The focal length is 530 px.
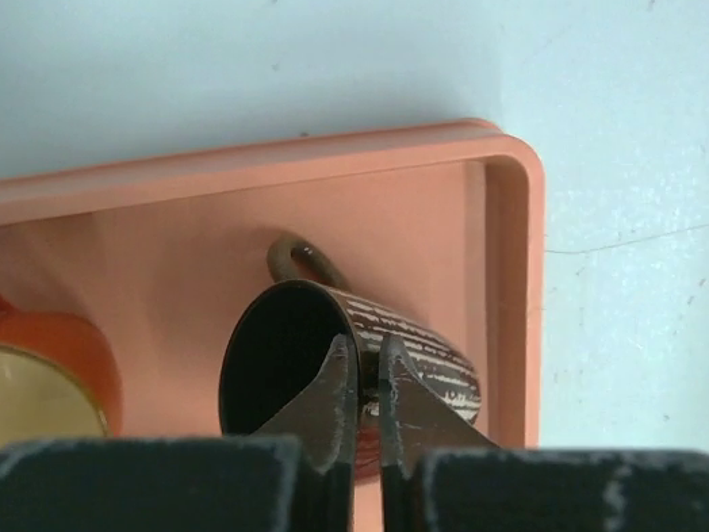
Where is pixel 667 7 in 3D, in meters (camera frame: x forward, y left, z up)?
(0.225, -0.136, 0.112)

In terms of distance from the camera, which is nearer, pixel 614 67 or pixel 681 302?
pixel 614 67

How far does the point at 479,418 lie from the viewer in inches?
9.81

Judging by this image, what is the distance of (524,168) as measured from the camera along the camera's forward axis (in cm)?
19.7

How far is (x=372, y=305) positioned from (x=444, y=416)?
92 millimetres

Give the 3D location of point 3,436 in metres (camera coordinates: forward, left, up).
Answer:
(0.159, 0.104, -0.051)

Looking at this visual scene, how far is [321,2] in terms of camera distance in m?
0.202

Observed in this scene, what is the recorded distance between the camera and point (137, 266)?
204 mm

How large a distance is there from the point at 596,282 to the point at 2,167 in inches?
10.27

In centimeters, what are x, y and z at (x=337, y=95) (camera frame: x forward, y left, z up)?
(21.3, 0.7, 6.8)

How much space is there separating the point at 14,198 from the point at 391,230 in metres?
0.132

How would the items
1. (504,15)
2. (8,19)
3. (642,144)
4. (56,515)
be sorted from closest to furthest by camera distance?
(56,515)
(8,19)
(504,15)
(642,144)

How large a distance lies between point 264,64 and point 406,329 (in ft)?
0.374

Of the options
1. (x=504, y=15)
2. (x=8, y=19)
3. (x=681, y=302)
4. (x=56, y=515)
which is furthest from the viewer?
(x=681, y=302)

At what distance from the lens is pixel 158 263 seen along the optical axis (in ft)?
0.672

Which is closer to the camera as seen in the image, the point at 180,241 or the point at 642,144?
the point at 180,241

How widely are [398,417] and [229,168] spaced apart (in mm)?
121

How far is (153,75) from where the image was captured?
7.86 inches

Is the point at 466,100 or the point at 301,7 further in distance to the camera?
the point at 466,100

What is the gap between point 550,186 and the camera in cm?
24.0

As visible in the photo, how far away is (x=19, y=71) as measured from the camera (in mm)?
192

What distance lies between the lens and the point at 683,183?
0.825ft

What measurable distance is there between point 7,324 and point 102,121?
0.083 m
